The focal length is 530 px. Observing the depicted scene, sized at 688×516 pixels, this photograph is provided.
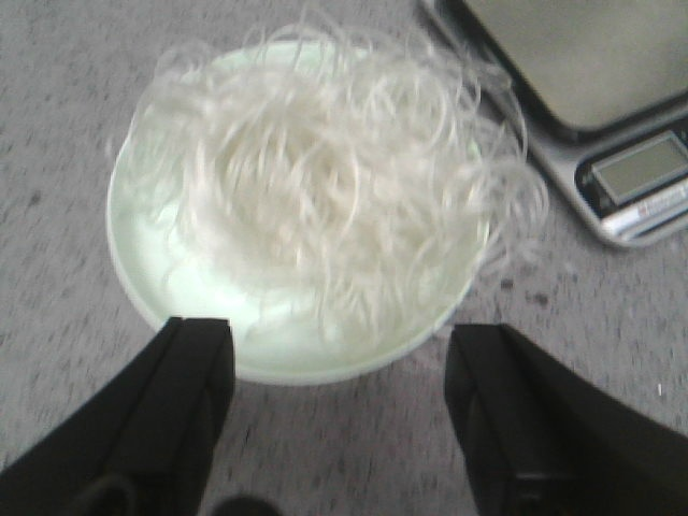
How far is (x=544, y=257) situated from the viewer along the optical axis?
0.882 ft

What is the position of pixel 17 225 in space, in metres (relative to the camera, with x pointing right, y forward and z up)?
(-0.162, 0.263, 0.004)

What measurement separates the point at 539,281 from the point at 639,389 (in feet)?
0.209

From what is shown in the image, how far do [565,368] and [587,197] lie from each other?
0.641 ft

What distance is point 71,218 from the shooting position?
10.47 inches

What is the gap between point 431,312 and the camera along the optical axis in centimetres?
22.5

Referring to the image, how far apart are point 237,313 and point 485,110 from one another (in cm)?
18.4

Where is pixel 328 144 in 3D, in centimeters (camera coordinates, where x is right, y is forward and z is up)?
(-0.6, 20.7, 3.5)

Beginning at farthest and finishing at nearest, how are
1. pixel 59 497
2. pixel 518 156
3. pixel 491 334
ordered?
pixel 518 156 → pixel 491 334 → pixel 59 497

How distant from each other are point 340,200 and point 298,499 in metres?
0.121

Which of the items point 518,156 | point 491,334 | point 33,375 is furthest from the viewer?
point 518,156

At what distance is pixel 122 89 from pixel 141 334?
0.489 feet

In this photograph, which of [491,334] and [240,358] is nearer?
[491,334]

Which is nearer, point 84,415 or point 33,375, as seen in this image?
point 84,415

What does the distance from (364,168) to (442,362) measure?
97 mm

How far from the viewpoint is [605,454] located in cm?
6.9

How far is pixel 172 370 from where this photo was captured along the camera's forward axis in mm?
92

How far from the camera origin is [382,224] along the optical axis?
209 mm

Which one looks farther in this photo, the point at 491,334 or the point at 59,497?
the point at 491,334

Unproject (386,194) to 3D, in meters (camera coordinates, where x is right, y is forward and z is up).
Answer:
(0.017, 0.217, 0.017)

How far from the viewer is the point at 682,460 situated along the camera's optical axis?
66 mm

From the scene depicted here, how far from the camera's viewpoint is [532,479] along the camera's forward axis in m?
0.073

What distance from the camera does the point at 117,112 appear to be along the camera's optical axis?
298 mm
